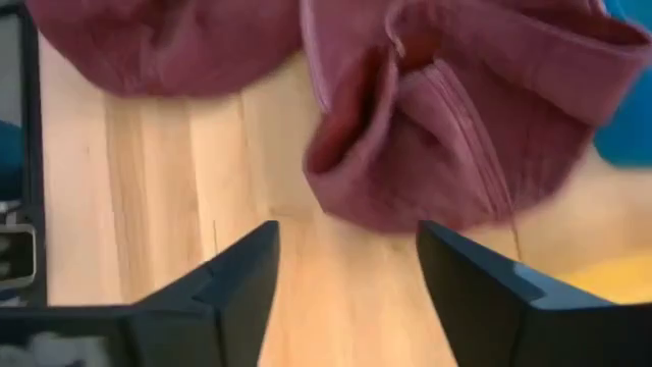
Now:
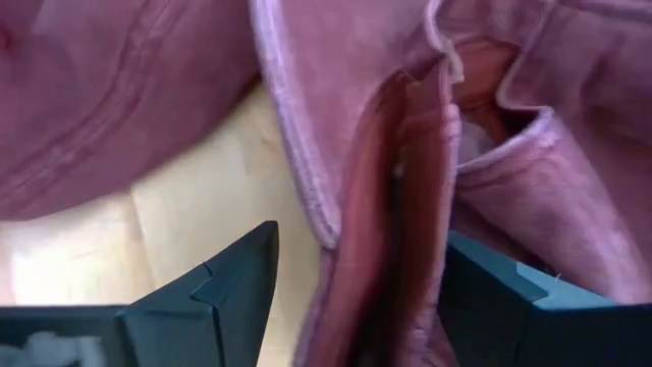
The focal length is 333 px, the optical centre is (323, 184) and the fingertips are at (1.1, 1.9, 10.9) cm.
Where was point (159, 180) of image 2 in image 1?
[255, 91]
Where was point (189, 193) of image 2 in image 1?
[269, 98]
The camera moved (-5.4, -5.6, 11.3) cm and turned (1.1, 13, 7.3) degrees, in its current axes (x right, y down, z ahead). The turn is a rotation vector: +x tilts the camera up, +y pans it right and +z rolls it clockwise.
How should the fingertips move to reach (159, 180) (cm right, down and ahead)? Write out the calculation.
In image 1: (255, 91)
Lens distortion: small
With the camera's turn undone = (255, 91) rotated by (-1.1, -13, -7.3) degrees = (160, 106)
Shift in y = 106 - 180 = -74 px
Pixels from centre = 106 - 184 = -78 px
Depth = (focal length * move down - pixels from centre * move ahead) / shift = (333 * (-5.6) - (-78) * 11.3) / (-74) = (-1864.8 - (-881.4)) / (-74) = -983.4 / (-74) = 13.3 cm
Right of the camera = (x - centre x) * depth / focal length = (159 - 323) * 13.3 / 333 = -6.6 cm
Down from the camera = (y - centre y) * depth / focal length = (180 - 184) * 13.3 / 333 = -0.2 cm
Offset = (right, down, depth) - fingertips = (-6.6, -0.2, 13.3) - (1.1, 1.9, 10.9) = (-7.7, -2.1, 2.4) cm
Would the fingertips close on that exact spot? no
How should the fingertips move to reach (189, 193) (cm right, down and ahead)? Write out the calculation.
In image 1: (269, 98)
Lens distortion: small
With the camera's turn undone = (269, 98) rotated by (-1.1, -13, -7.3) degrees = (177, 112)
Shift in y = 112 - 193 = -81 px
Pixels from centre = 112 - 184 = -72 px
Depth = (focal length * move down - pixels from centre * move ahead) / shift = (333 * (-5.6) - (-72) * 11.3) / (-81) = (-1864.8 - (-813.6)) / (-81) = -1051.2 / (-81) = 13.0 cm
Right of the camera = (x - centre x) * depth / focal length = (189 - 323) * 13.0 / 333 = -5.2 cm
Down from the camera = (y - centre y) * depth / focal length = (193 - 184) * 13.0 / 333 = 0.4 cm
Offset = (right, down, depth) - fingertips = (-5.2, 0.4, 13.0) - (1.1, 1.9, 10.9) = (-6.3, -1.5, 2.1) cm
Would the fingertips close on that exact spot? no
